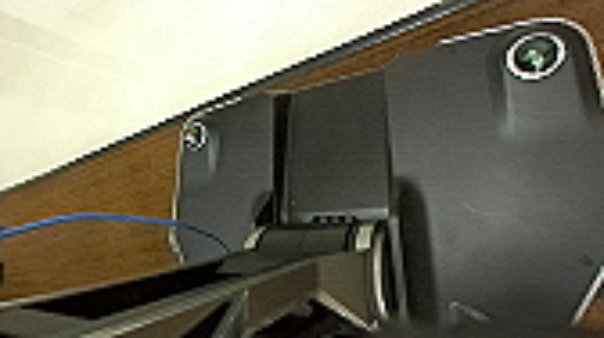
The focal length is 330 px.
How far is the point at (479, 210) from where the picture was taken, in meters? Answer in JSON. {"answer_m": 0.381}
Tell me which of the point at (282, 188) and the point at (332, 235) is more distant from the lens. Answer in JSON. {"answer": "point at (282, 188)"}
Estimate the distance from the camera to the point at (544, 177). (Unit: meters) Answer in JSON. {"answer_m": 0.362}
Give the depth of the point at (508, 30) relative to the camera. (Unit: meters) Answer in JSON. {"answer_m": 0.398}
